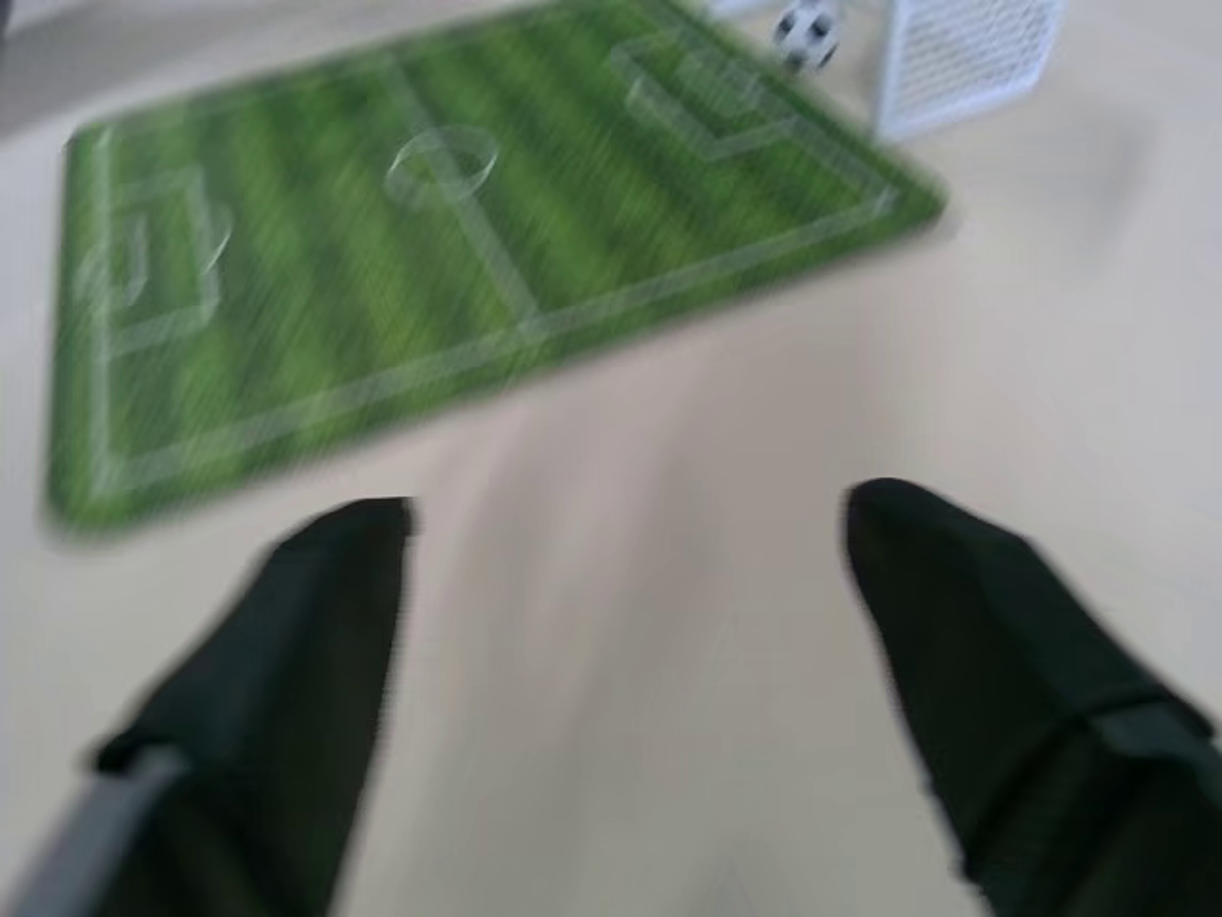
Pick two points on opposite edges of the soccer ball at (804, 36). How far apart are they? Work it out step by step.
Actual size ~ 2.5 cm
Endpoints: (774, 36), (839, 36)
Size in pixels = 839 - 774 = 65 px
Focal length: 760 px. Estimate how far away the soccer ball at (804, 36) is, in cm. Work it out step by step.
Depth = focal length * actual size / size in pixels = 760 * 2.5 / 65 = 29.2 cm
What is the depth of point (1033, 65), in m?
0.250
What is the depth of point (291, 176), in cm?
26.4
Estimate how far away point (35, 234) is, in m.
0.254
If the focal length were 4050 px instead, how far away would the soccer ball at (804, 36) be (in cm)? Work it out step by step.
Depth = focal length * actual size / size in pixels = 4050 * 2.5 / 65 = 155.8 cm
